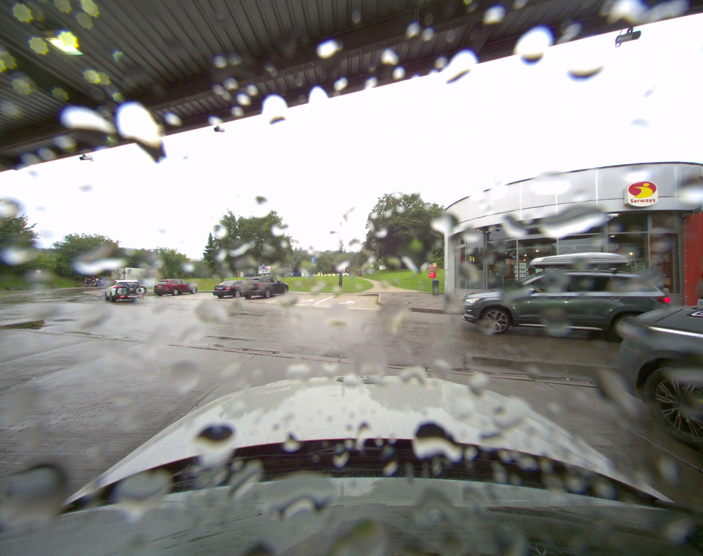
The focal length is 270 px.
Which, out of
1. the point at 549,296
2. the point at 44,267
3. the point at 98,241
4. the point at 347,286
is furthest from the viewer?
the point at 98,241

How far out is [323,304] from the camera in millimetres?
15239

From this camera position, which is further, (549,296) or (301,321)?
(301,321)

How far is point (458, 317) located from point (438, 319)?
910 mm

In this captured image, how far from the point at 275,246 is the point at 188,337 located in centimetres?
4780

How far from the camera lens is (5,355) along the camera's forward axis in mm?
5524

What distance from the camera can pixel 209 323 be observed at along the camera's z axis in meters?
9.25

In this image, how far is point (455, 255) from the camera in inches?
657

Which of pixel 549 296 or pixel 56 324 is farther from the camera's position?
pixel 56 324

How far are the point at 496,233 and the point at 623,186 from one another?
18.5 feet

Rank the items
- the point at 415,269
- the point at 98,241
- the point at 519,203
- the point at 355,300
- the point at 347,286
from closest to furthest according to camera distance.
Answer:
the point at 519,203 → the point at 355,300 → the point at 347,286 → the point at 415,269 → the point at 98,241

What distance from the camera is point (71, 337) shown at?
7.15 metres

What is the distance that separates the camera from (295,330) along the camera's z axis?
763 centimetres

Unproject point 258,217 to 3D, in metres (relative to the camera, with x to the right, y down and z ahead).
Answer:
(-20.53, -13.05, 60.18)

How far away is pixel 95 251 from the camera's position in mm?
56340

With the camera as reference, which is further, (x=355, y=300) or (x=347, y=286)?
(x=347, y=286)

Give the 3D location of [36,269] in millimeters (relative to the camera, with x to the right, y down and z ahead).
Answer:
(-47772, -1274, 42138)

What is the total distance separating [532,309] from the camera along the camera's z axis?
6.57 m

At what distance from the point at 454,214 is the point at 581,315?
10.5 m

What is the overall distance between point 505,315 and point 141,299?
22205 millimetres

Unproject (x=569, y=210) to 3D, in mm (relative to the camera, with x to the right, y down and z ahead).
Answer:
(8864, -2691, 10943)

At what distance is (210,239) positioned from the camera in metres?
47.9

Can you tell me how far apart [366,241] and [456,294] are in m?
30.0
